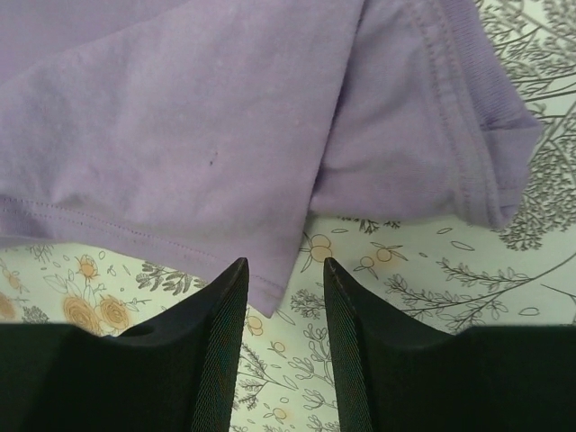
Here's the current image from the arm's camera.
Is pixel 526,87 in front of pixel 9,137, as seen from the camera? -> Yes.
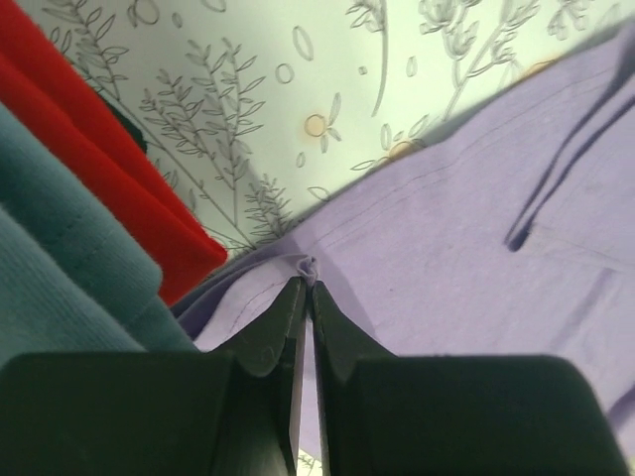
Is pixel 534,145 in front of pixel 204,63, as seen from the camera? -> No.
